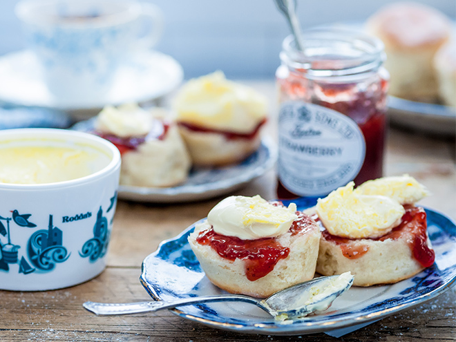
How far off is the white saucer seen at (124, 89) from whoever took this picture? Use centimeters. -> 74.1 cm.
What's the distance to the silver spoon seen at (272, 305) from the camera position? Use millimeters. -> 441 mm.
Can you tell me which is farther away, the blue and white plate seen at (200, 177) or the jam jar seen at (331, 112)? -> The blue and white plate.
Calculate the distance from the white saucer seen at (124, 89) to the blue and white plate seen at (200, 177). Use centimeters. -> 15.0 cm.
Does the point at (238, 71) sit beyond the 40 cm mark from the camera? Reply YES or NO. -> YES.
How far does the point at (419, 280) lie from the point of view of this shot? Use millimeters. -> 465 mm.
